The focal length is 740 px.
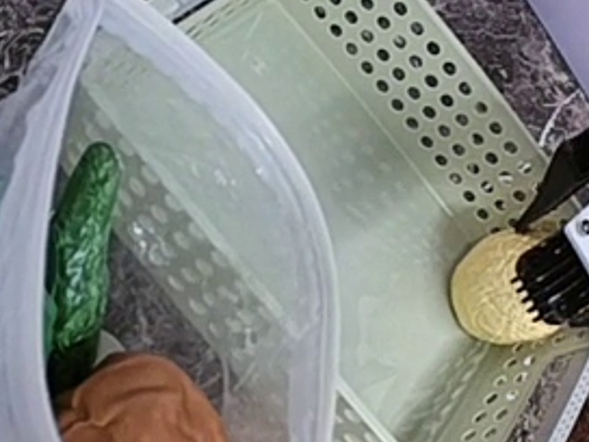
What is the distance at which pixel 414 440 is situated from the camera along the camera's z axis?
16.21 inches

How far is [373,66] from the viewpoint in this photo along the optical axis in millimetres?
448

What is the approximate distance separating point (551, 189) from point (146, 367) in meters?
0.258

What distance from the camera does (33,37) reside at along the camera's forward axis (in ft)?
1.180

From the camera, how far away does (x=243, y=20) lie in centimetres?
43.4

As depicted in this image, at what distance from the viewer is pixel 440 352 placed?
44.0 centimetres

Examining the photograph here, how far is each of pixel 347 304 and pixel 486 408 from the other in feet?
0.338

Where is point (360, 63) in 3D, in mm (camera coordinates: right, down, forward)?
(42, -96, 451)

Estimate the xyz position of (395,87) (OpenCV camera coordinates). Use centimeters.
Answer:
(6.3, -8.0, 44.9)

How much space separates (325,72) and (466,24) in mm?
174

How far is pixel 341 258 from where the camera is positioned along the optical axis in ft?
1.375

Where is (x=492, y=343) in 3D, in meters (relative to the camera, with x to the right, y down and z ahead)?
(0.124, 0.076, 0.449)

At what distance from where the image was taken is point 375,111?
46.6 cm

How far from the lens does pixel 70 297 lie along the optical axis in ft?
0.684

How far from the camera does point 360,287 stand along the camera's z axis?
421 millimetres
